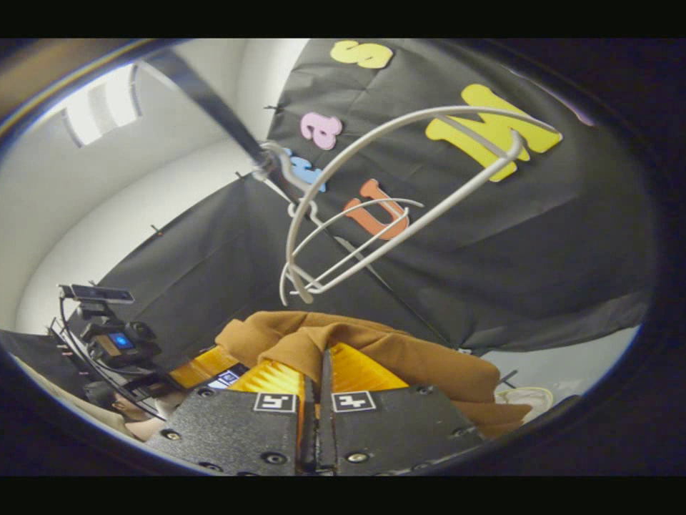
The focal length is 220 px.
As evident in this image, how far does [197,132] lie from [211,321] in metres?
1.876

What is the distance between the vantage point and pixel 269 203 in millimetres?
970

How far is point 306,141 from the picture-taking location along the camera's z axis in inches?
30.81

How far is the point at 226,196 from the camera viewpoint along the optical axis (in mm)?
1036

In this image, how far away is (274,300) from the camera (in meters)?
1.278

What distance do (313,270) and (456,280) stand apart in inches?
29.56

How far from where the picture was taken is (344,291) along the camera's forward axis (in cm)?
110.5

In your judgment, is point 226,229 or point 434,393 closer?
point 434,393

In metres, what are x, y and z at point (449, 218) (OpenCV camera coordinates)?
(0.414, -0.175, 0.736)

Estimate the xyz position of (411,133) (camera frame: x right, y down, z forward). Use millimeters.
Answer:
(242, -465, 556)

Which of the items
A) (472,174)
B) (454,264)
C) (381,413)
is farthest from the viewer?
(454,264)

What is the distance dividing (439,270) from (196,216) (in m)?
1.377

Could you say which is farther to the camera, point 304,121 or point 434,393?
point 304,121

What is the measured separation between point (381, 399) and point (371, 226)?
37.55 inches

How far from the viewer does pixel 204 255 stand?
1.165m

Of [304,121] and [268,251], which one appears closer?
[304,121]

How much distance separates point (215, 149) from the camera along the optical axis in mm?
1408

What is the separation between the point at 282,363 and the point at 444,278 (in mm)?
971

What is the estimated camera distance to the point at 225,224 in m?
1.116

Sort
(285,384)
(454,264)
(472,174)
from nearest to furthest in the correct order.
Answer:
1. (285,384)
2. (472,174)
3. (454,264)

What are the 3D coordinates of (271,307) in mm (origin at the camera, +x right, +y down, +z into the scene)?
(-453, 365, 1308)

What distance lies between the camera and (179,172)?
146.0cm

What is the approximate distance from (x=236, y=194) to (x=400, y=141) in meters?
0.872
